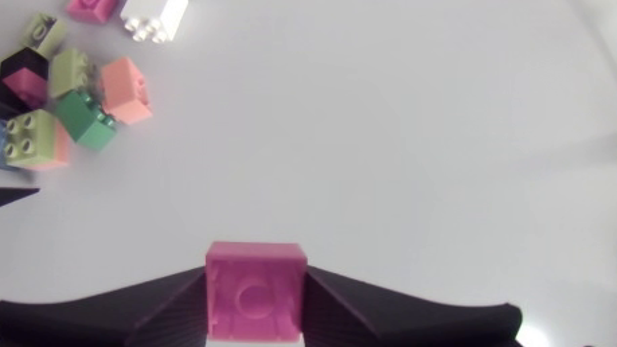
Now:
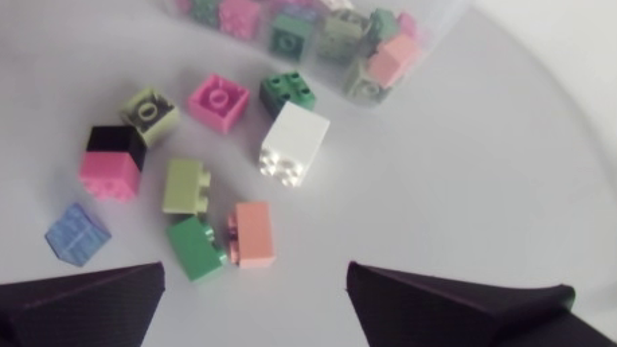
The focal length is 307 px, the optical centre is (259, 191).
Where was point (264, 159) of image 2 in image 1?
[127, 26]
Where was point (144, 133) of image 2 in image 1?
[38, 49]
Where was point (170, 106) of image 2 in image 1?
[54, 21]
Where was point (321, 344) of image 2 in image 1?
[214, 178]
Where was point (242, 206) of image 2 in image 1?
[106, 68]
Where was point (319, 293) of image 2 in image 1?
[202, 128]
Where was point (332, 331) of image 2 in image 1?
[223, 162]
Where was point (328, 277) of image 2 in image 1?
[209, 111]
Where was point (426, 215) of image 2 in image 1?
[315, 35]
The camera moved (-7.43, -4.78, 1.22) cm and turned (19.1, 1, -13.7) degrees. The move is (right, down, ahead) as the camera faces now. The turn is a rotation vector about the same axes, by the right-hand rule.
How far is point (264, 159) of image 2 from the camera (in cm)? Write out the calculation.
In image 1: (127, 26)
Lens distortion: too large to triangulate
Estimated depth ≈ 19.2 cm
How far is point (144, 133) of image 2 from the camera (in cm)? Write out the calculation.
In image 1: (38, 49)
Lens distortion: too large to triangulate
Estimated depth ≈ 18.9 cm
